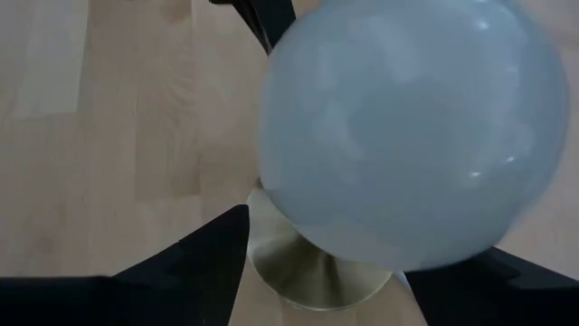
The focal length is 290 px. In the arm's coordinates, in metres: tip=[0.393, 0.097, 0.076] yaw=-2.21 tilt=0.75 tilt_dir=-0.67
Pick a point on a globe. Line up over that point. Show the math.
Globe: at (408, 127)
Going straight down, the gripper lands at: (319, 214)
Offset right in the image ≈ 0.011 m
Offset up in the image ≈ 0.004 m
Image right, in the arm's axes = (cos(yaw), sin(yaw)) = (cos(-2.21), sin(-2.21)) = (-0.597, -0.803)
Image up, in the arm's axes = (-sin(yaw), cos(yaw)) = (0.803, -0.597)
Move = offset right × image right + offset up × image up = 0.011 × (-0.597, -0.803) + 0.004 × (0.803, -0.597) = (-0.003, -0.011) m
New position = tip + move = (0.393, 0.097) + (-0.003, -0.011) = (0.390, 0.086) m
Length of the move = √((-0.003)² + (-0.011)²) = 0.011 m
Lined up to begin with (within 0.02 m)? 0.011 < 0.02, so yes
